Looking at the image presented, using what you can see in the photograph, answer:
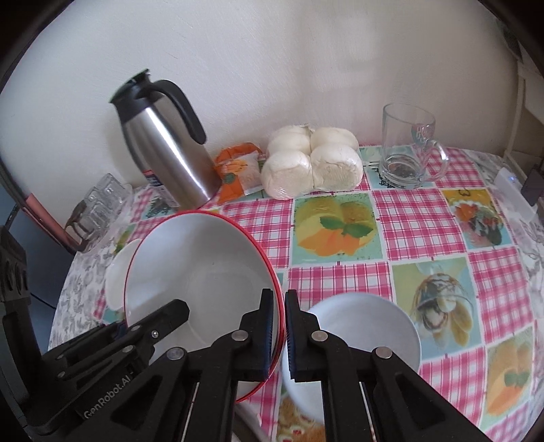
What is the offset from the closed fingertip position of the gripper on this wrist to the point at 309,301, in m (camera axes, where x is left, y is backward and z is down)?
(-0.037, -0.097, 0.032)

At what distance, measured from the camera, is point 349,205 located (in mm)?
283

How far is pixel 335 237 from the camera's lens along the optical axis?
0.260 meters

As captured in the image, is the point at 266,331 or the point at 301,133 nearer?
the point at 266,331

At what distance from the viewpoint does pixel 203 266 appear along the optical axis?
0.155 metres

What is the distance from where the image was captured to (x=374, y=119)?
341 mm

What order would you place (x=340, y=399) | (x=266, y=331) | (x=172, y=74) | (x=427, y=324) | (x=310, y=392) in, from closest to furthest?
(x=340, y=399) → (x=266, y=331) → (x=310, y=392) → (x=427, y=324) → (x=172, y=74)

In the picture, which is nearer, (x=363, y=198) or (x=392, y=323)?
(x=392, y=323)

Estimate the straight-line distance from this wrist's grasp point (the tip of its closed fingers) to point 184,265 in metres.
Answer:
0.076

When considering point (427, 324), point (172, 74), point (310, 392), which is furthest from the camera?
point (172, 74)

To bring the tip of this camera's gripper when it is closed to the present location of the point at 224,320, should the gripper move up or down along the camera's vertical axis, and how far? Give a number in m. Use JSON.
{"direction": "down", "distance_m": 0.024}

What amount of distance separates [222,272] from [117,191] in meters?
0.543

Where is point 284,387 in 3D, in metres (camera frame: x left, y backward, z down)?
(-0.009, -0.178, 0.153)

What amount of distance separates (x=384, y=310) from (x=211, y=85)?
0.457 meters

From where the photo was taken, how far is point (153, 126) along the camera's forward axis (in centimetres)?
25.1

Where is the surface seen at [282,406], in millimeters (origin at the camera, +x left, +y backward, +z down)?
(-7, -166, 172)

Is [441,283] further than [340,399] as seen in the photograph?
Yes

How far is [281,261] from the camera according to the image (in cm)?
26.4

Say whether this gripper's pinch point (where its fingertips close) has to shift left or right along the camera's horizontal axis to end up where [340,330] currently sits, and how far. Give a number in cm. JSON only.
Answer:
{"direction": "right", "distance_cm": 5.7}

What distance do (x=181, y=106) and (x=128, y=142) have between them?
0.435ft

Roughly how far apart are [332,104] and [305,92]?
0.058m

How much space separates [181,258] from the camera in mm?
146

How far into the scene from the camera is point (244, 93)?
1.098 ft

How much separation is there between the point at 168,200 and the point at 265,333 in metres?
0.355

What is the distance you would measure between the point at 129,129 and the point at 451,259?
1.661ft

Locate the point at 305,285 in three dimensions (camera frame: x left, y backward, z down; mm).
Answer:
(-34, -238, 53)

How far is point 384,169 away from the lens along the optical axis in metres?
0.290
